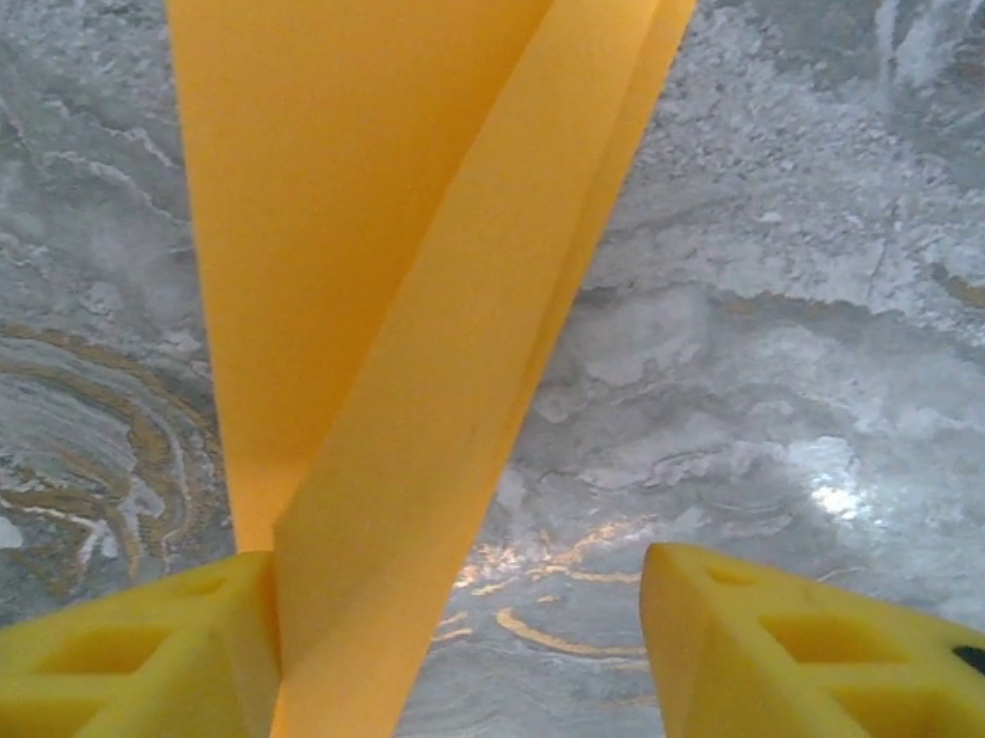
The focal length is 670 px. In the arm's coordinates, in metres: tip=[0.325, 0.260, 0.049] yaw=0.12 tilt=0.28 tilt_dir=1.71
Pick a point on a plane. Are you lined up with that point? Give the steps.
Plane: pixel (409, 261)
Going straight down, the gripper lands at: (467, 508)
Offset right in the picture ≈ -0.009 m
Offset up in the picture ≈ 0.043 m
Picture right, in the arm's axes = (cos(yaw), sin(yaw)) = (cos(0.12), sin(0.12)) = (0.993, 0.120)
Picture up, in the arm's axes = (-sin(yaw), cos(yaw)) = (-0.120, 0.993)
Move = offset right * picture right + offset up * picture up = -0.009 * (0.993, 0.120) + 0.043 * (-0.120, 0.993) = (-0.014, 0.042) m
Goal = tip + move = (0.325, 0.260) + (-0.014, 0.042) = (0.311, 0.302) m
Distance to move = sqrt((-0.014)^2 + 0.042^2) = 0.044 m
Lined up (within 0.02 m)? 0.044 >= 0.02, so no
